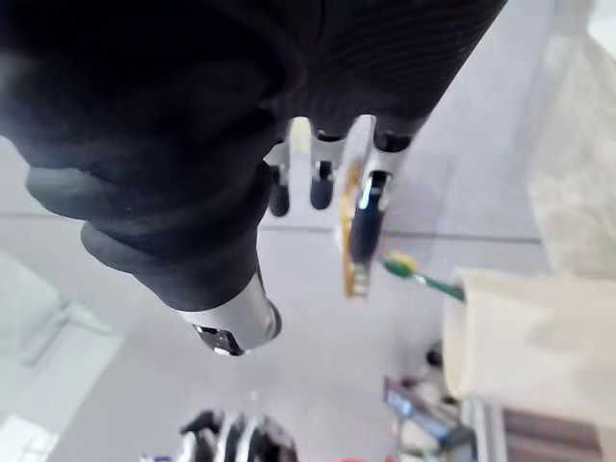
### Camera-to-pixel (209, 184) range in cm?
approximately 5.2cm

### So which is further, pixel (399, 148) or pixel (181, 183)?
pixel (399, 148)

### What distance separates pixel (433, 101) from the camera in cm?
approximately 7.5cm

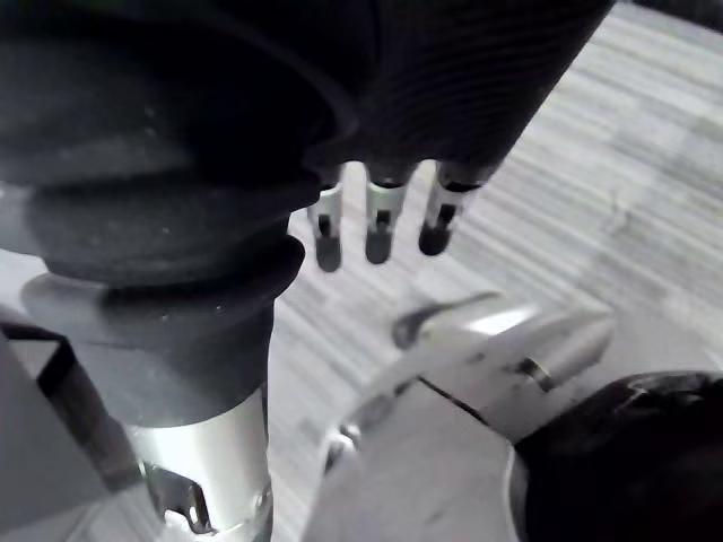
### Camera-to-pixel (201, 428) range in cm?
approximately 7.3cm

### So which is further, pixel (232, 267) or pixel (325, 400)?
pixel (325, 400)

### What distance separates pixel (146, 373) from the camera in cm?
approximately 6.3cm

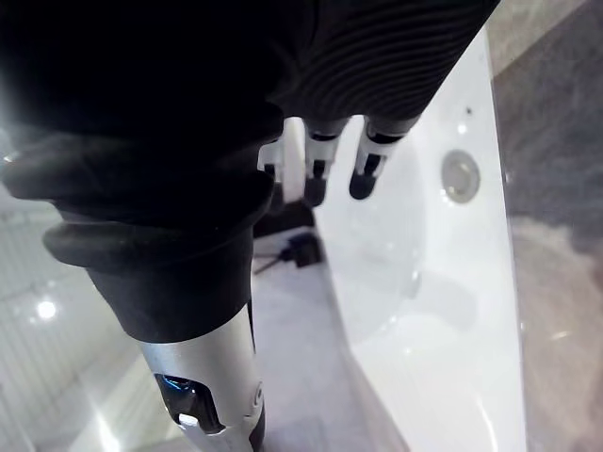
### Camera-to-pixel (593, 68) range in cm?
approximately 15.5cm

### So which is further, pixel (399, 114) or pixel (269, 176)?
pixel (399, 114)

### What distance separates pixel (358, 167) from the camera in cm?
approximately 16.1cm

